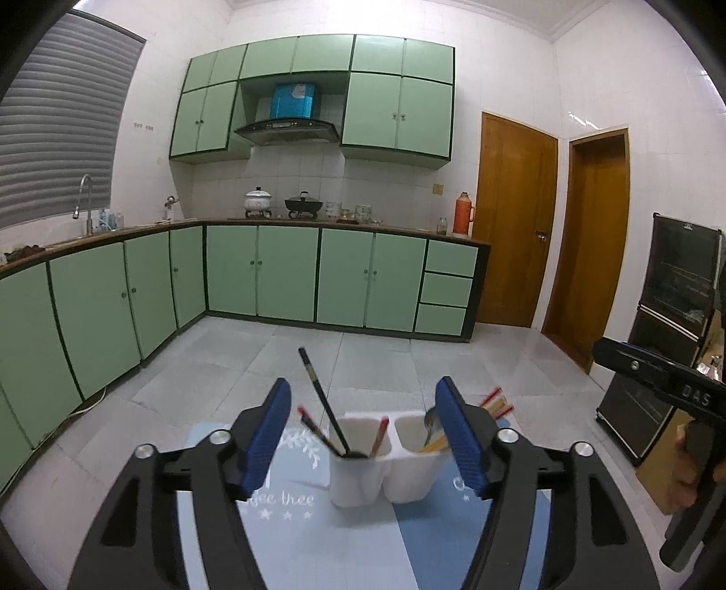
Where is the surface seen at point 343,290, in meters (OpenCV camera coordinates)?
(-0.136, -0.130, 1.975)

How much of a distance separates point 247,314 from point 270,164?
1.352 m

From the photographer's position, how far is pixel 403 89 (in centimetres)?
154.8

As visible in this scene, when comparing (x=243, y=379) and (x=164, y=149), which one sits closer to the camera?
(x=243, y=379)

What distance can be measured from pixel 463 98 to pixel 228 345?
2841mm

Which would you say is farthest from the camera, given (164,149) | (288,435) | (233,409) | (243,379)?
(164,149)

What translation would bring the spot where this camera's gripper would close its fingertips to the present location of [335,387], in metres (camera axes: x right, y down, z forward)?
(-0.144, 0.383, 1.292)

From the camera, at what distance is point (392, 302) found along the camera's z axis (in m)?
1.988

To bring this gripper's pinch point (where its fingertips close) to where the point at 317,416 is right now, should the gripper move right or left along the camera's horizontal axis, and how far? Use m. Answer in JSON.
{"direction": "left", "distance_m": 0.206}

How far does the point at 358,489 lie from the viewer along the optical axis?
0.954 feet

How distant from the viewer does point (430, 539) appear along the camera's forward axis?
0.261 metres

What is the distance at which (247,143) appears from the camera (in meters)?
2.012

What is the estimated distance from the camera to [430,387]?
1.496m

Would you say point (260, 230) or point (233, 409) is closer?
point (233, 409)

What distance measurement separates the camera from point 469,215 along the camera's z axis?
1904mm

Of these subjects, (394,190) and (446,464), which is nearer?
(446,464)

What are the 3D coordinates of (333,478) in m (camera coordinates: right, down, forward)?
(-0.036, 0.204, 0.289)

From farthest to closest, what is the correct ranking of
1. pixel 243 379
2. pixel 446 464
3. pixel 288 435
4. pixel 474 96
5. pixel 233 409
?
pixel 474 96 > pixel 243 379 > pixel 233 409 > pixel 288 435 > pixel 446 464

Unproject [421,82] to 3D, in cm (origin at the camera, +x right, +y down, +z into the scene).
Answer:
(43.2, -166.6, 151.9)

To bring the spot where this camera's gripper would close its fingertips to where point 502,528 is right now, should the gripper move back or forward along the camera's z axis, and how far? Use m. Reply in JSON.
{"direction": "back", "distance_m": 0.085}

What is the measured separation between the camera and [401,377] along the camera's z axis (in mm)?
1563

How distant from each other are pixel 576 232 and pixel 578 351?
3.840ft

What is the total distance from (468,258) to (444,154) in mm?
779

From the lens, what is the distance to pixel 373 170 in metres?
2.177

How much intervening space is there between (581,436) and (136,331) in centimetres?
253.5

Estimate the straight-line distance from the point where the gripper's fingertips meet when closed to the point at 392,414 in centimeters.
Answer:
23.9

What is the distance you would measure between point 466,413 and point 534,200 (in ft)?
9.371
